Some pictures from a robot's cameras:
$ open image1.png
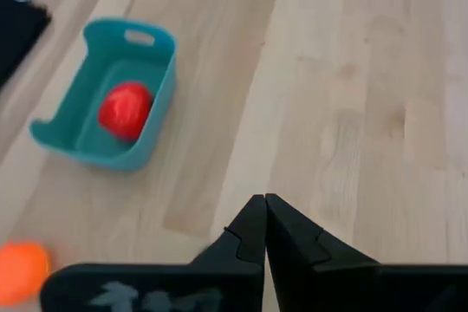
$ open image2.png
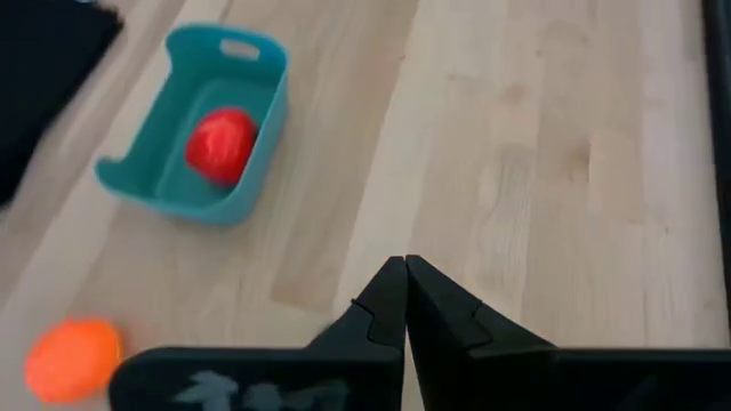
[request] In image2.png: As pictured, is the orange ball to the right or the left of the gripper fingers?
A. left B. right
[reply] A.
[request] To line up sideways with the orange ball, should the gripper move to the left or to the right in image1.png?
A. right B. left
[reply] B.
